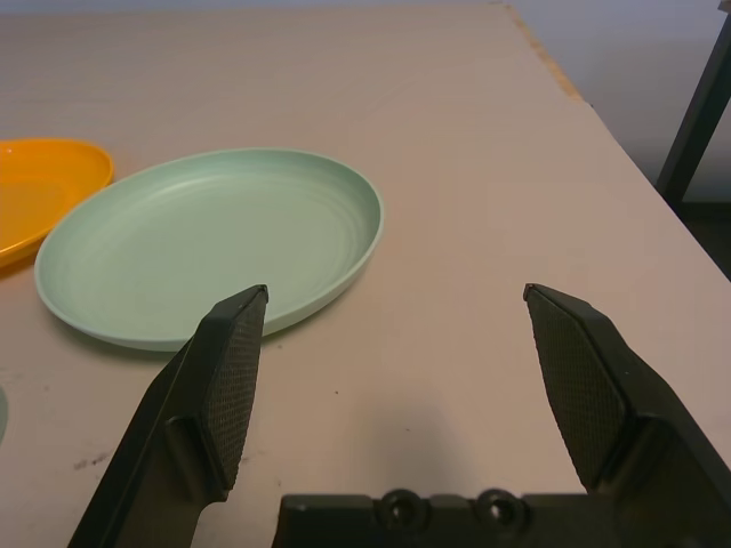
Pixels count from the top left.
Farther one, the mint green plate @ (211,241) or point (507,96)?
That would be point (507,96).
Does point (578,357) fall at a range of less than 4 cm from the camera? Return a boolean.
False
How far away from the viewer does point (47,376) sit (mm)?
The depth is 198 mm.
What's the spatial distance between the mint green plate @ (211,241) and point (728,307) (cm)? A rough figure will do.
About 28 cm apart.
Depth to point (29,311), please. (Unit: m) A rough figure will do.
Maybe 0.23 m.
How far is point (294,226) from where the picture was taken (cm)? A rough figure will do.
Estimated at 28 cm.
